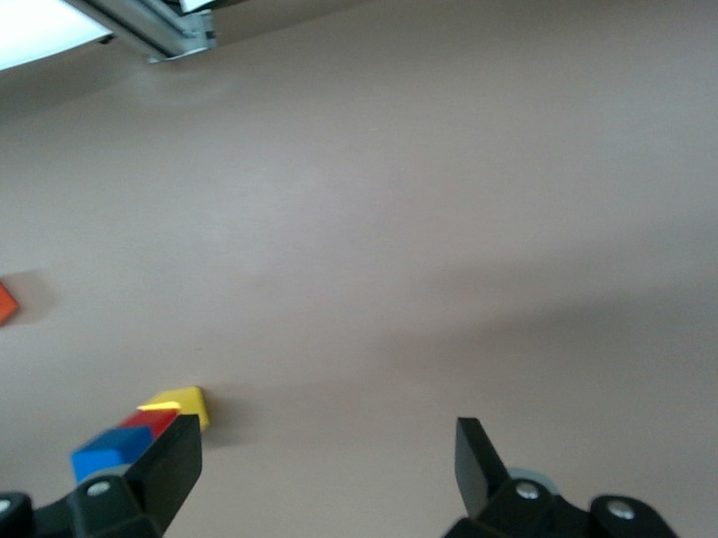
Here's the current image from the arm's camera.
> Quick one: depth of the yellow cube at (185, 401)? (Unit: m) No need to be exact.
Roughly 0.50 m
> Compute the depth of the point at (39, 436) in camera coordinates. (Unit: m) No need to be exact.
Roughly 0.56 m
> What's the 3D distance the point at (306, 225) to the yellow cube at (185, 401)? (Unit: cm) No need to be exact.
Roughly 25 cm
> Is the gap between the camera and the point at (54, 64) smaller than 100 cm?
Yep
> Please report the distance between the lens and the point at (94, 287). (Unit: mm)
Roughly 531 mm
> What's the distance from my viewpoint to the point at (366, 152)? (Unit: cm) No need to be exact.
Roughly 48 cm
